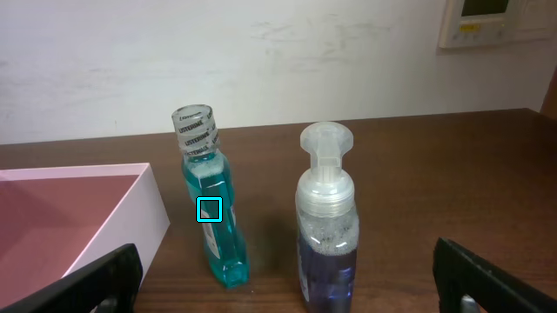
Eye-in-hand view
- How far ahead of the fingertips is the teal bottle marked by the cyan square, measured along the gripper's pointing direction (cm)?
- 11.5 centimetres
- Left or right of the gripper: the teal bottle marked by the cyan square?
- Left
